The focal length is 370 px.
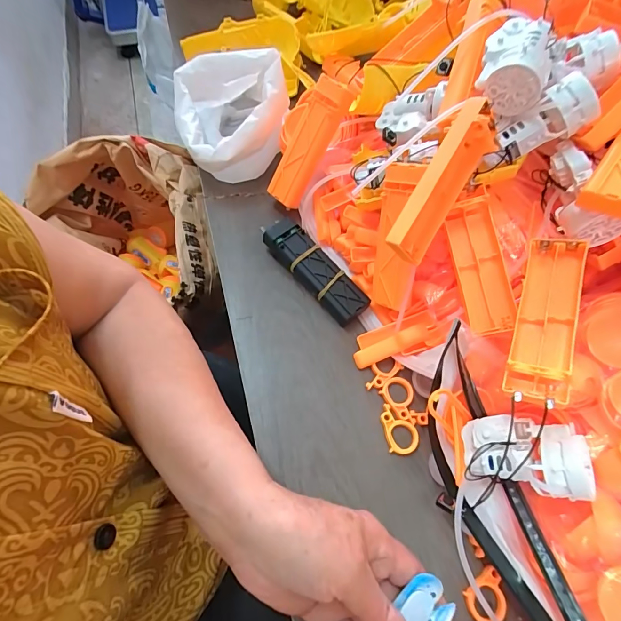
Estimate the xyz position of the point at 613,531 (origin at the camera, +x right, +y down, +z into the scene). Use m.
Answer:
(0.164, 0.120, 0.203)

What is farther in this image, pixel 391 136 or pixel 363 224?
pixel 363 224

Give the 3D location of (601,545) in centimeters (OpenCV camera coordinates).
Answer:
(15.7, 12.7, 20.2)

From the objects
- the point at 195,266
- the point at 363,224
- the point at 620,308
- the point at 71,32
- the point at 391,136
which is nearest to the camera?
the point at 620,308

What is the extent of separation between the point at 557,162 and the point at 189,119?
1.000 ft

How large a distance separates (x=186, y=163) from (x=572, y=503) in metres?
0.68

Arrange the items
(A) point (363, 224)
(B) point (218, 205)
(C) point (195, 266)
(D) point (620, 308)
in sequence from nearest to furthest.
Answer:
(D) point (620, 308), (A) point (363, 224), (B) point (218, 205), (C) point (195, 266)

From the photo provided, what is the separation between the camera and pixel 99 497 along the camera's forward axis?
0.21 meters

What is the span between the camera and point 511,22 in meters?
0.26

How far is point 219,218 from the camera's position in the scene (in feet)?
1.20

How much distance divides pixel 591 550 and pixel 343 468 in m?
0.15

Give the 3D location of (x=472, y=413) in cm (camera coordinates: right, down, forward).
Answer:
(11.0, 7.0, 25.5)

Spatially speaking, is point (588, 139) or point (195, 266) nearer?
point (588, 139)

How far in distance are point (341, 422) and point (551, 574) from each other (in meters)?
0.15

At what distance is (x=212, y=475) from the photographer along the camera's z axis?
210 millimetres

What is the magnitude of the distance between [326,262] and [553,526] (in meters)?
0.23

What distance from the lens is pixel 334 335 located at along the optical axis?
320mm

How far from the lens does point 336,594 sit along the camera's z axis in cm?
18.7

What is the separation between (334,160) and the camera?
0.35 metres

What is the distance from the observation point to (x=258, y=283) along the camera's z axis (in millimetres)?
336

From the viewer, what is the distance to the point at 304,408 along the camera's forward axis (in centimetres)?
29.4

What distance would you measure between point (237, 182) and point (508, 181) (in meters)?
0.24

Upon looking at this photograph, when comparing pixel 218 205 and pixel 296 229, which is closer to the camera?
pixel 296 229
